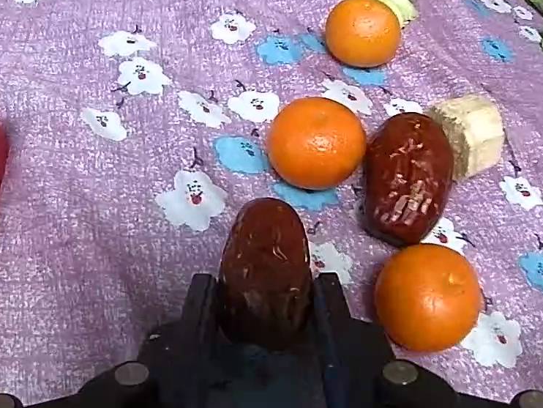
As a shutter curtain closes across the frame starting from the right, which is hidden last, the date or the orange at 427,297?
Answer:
the date
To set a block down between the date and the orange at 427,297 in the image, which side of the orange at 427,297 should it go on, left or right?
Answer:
left
